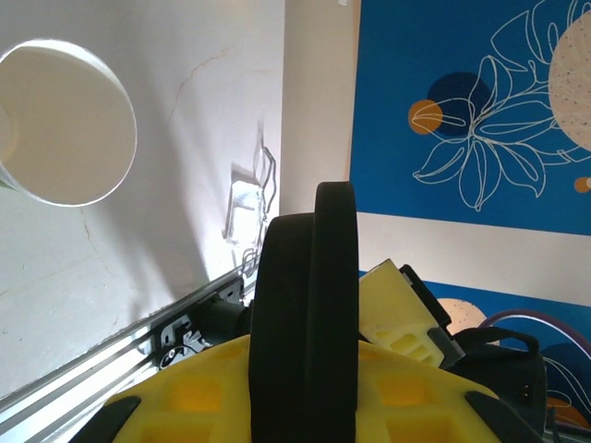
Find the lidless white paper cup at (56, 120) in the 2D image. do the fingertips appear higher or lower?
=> lower
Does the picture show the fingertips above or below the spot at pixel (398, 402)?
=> above
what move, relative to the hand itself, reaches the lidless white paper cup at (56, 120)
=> left by 165 millimetres; up by 28 millimetres; forward by 179 millimetres
